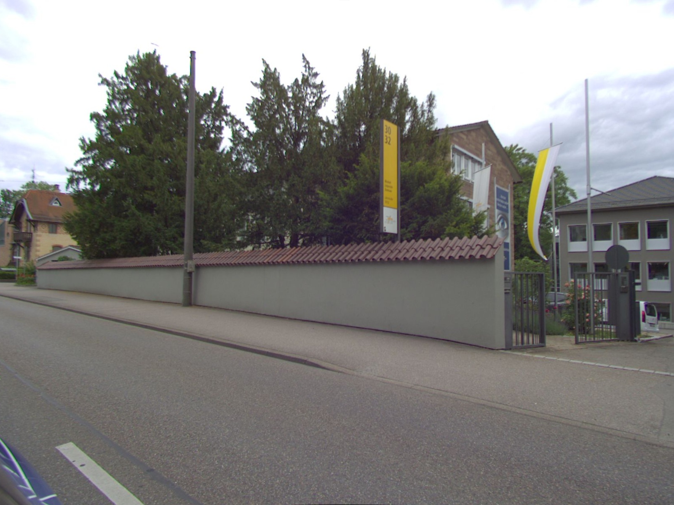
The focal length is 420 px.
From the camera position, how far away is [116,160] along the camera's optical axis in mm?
22119

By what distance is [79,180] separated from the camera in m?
25.5

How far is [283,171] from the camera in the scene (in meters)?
16.3

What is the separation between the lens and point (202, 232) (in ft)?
77.5

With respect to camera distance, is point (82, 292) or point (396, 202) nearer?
point (396, 202)

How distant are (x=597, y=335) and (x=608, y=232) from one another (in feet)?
126

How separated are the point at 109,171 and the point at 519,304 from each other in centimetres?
2595

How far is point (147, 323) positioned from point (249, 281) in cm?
310

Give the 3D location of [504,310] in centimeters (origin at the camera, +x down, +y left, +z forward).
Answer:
(109, -322, 800)

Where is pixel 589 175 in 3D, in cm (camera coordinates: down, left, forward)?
(-211, -707, 1160)

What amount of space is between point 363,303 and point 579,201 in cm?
3926

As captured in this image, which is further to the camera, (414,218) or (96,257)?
(96,257)

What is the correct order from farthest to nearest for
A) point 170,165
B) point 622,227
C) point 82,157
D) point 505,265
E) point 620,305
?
point 622,227 → point 82,157 → point 170,165 → point 620,305 → point 505,265

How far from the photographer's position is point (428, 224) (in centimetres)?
1015

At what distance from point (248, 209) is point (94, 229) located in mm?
10789

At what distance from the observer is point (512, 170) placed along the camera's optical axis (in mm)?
31011

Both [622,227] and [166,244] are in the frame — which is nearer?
[166,244]

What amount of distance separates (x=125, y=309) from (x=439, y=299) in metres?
12.1

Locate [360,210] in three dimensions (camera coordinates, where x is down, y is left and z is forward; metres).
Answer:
(-1.27, -0.74, 12.93)

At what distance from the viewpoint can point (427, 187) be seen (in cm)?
1063

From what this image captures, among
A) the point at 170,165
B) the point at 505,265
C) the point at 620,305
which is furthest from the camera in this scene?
the point at 170,165

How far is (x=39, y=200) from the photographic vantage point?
56.8m

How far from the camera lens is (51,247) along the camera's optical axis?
2192 inches
